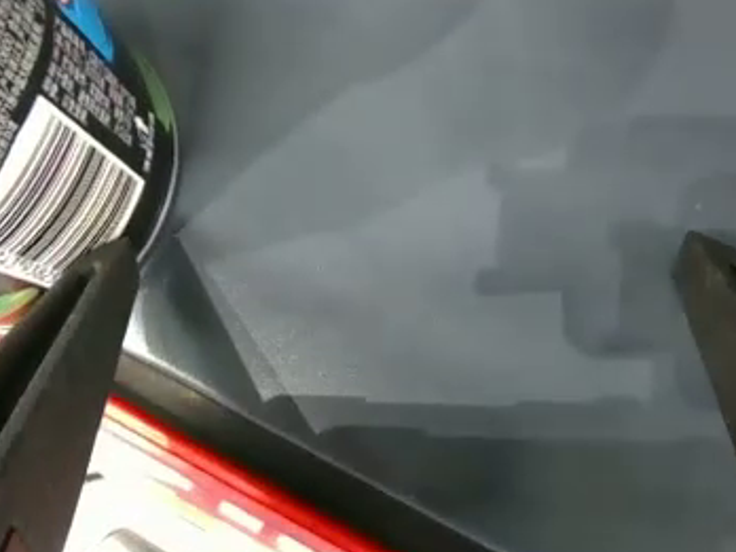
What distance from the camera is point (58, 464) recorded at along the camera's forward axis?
9.3 centimetres

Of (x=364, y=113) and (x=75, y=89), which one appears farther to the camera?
(x=364, y=113)

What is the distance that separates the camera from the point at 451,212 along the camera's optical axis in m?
0.130

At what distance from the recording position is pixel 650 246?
12.5cm

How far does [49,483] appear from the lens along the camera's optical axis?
90 mm

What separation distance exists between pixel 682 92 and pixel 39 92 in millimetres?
106

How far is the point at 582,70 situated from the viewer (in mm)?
126

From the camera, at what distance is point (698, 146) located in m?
0.123

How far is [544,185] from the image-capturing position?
0.418 ft

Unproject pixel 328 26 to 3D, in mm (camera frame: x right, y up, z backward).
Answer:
(-7, 47, -132)

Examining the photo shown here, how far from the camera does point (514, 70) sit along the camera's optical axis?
0.419 ft

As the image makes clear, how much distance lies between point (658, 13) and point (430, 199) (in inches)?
2.01

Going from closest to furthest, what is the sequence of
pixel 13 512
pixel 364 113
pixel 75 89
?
pixel 13 512 < pixel 75 89 < pixel 364 113

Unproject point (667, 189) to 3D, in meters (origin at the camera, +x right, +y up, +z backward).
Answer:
(0.053, 0.015, -0.124)

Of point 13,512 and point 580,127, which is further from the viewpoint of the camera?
point 580,127

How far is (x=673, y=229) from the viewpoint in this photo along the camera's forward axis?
0.124 metres

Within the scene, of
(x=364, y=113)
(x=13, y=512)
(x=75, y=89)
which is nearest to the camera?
(x=13, y=512)

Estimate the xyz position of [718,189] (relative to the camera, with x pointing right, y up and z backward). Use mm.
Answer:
(61, 15, -123)

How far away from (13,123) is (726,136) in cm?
11.5

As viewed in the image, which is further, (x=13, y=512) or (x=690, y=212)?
(x=690, y=212)

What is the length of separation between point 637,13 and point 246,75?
7.2 cm

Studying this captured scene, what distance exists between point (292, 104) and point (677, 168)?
71 millimetres
